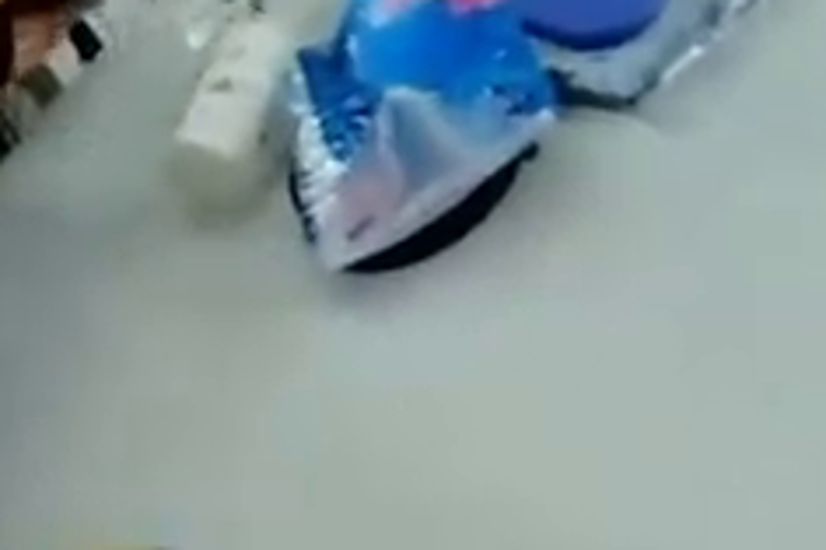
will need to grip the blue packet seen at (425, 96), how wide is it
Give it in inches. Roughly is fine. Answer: 4 inches.
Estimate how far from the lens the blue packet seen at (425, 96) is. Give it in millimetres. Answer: 234 millimetres.
